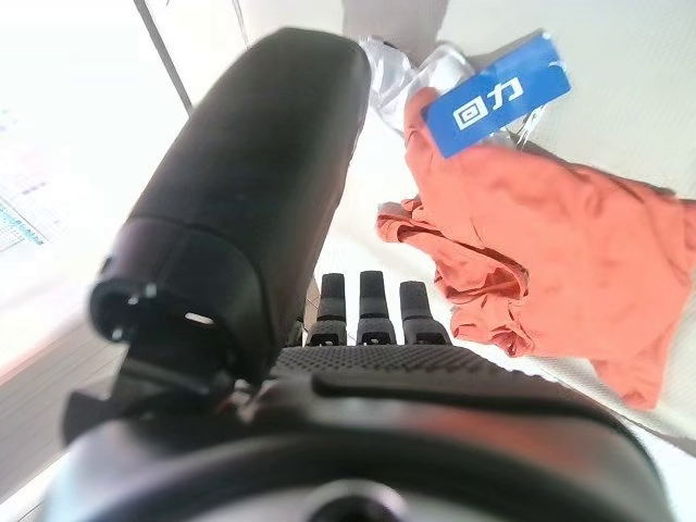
(1) Give me the range from the camera to the spot at pixel (x=547, y=72). Measure in centimetres. Answer in JSON.
Solution: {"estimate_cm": 26.8}
(2) i need the depth for the spot at pixel (x=394, y=273)
Measure in centimetres. Answer in JSON.
Solution: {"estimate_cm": 64.6}
(3) Find out if the spot at pixel (x=562, y=182) is farther than 10 cm from the camera
Answer in JSON.
Solution: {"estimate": true}
(4) From where this photo was taken, how far away is the spot at pixel (x=218, y=287) (centimetres)? Answer in JSON.
Solution: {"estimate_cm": 4.9}
(5) What depth would a depth sensor at the camera report for the spot at pixel (x=237, y=263) (centimetres)? Answer in JSON.
Solution: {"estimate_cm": 5.1}
(6) What's the depth to the spot at pixel (x=570, y=60) (centimetres)? Answer in JSON.
Solution: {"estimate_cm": 26.7}
